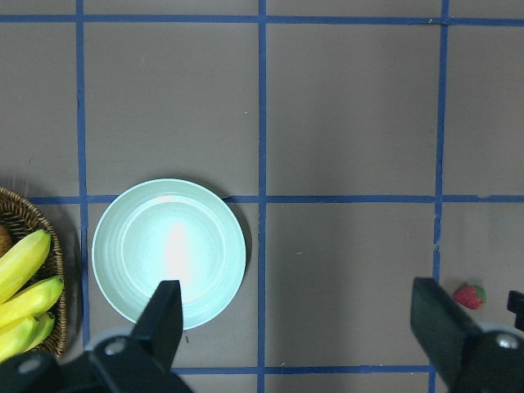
[request] how far is the plate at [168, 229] away from the gripper tips
A. 74.1 cm B. 37.9 cm
[reply] B
